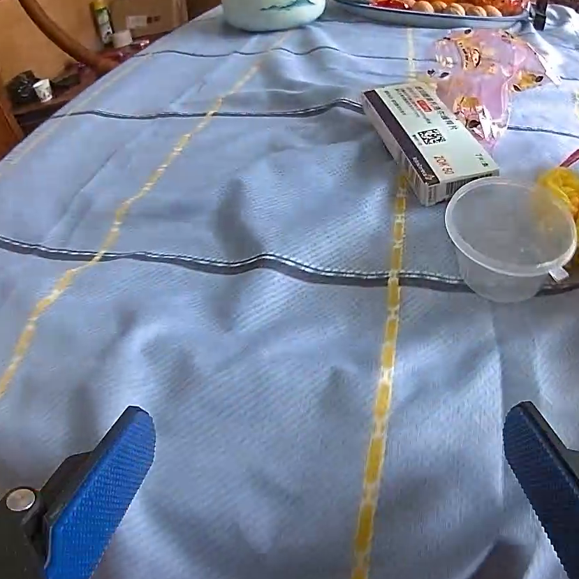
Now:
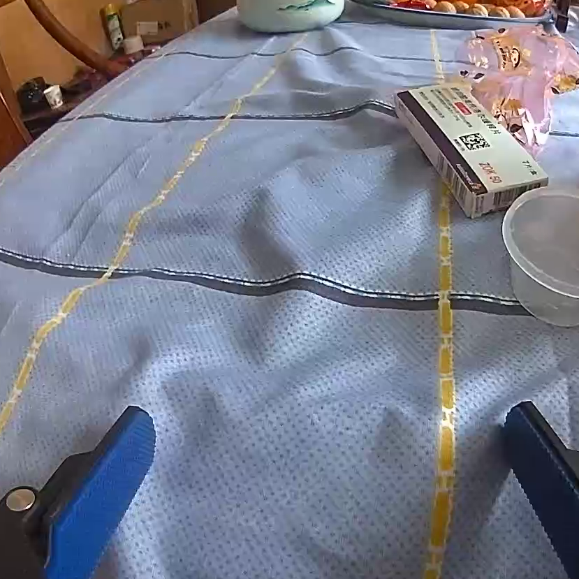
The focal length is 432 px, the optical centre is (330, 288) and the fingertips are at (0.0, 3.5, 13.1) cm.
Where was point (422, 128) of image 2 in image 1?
[385, 124]
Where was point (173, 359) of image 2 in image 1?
[154, 327]
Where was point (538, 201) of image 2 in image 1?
[481, 190]
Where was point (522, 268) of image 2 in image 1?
[461, 250]
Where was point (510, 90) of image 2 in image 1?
[471, 88]
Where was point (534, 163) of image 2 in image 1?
[487, 155]
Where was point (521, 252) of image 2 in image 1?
[461, 236]
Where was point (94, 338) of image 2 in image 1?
[86, 311]
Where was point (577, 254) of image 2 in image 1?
[518, 237]
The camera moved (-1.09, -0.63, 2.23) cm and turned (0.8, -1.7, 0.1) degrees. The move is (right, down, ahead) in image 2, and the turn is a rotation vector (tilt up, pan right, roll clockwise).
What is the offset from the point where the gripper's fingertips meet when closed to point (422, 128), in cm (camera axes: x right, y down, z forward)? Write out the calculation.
Same point in image 1: (385, 124)
Lens distortion: too large to triangulate
Estimated depth ≈ 22.2 cm
Right of the camera ≈ 5.1 cm
Down from the camera ≈ -8.8 cm
From the fingertips = (right, down, depth) - fingertips = (5.1, -8.8, 22.2) - (0.0, 3.5, 13.1) = (5.1, -12.3, 9.1) cm
Is that point where the fingertips would close? no
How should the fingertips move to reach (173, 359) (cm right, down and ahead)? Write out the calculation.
Same point in image 1: (154, 327)
Lens distortion: small
With the camera's turn undone = (154, 327) rotated by (-0.8, 1.7, -0.1) degrees = (169, 333)
Shift in y = 333 - 359 = -26 px
Pixels from centre = 333 - 288 = 45 px
Depth = (focal length * move down - pixels from centre * move ahead) / shift = (432 * (-0.63) - 45 * 2.23) / (-26) = (-272.16 - 100.35) / (-26) = -372.51 / (-26) = 14.3 cm
Right of the camera ≈ -5.5 cm
Down from the camera ≈ 2.5 cm
From the fingertips = (right, down, depth) - fingertips = (-5.5, 2.5, 14.3) - (0.0, 3.5, 13.1) = (-5.5, -1.0, 1.2) cm
Is that point where the fingertips would close? no
